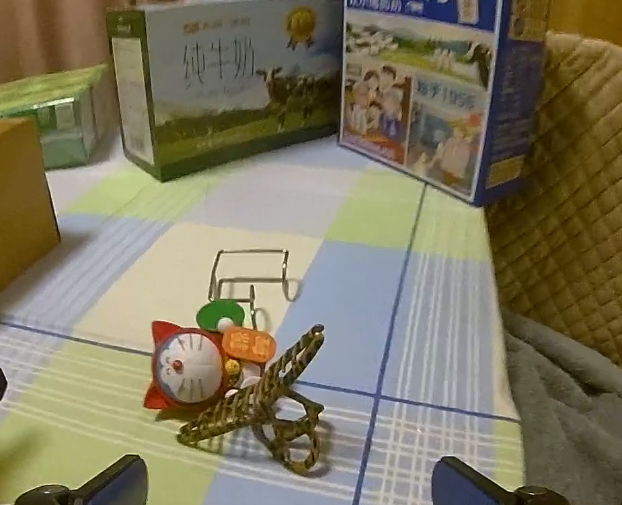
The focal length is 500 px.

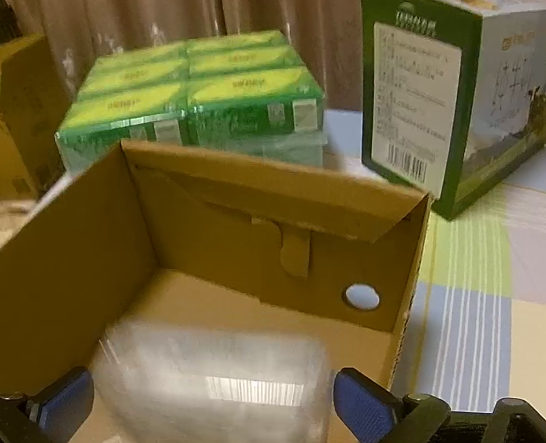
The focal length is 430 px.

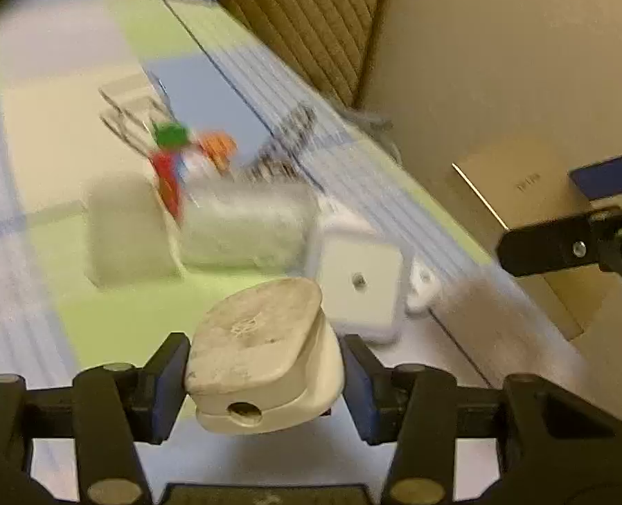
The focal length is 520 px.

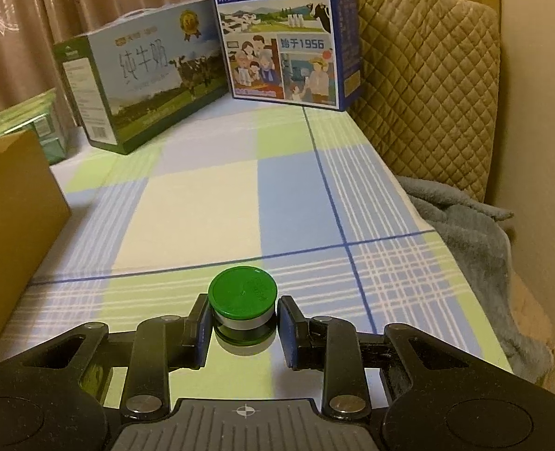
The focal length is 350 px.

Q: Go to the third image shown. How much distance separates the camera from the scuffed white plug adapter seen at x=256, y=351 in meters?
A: I'd estimate 0.135 metres.
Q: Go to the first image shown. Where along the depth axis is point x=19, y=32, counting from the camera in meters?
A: Looks like 1.496 metres.
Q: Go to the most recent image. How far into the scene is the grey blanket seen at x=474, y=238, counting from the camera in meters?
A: The grey blanket seen at x=474, y=238 sits about 0.582 metres away.
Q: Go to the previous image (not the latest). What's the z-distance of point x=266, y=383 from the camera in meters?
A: Its depth is about 0.126 metres.
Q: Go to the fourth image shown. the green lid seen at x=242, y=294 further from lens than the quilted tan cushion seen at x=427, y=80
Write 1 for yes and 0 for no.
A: 0
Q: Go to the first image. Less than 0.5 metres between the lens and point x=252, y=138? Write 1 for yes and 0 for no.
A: 0
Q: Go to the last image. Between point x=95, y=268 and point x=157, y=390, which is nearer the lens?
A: Going with point x=157, y=390.
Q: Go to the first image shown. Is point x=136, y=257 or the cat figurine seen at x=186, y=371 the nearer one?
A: The cat figurine seen at x=186, y=371, I think.
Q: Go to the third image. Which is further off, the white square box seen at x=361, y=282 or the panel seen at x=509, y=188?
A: The farther one is the white square box.
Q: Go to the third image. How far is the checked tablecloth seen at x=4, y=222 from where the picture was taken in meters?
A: It's 0.312 metres away.
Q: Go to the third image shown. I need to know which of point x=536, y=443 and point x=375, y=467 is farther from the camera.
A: Farther: point x=375, y=467
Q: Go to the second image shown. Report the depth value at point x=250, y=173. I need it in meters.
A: 0.257 metres or so.
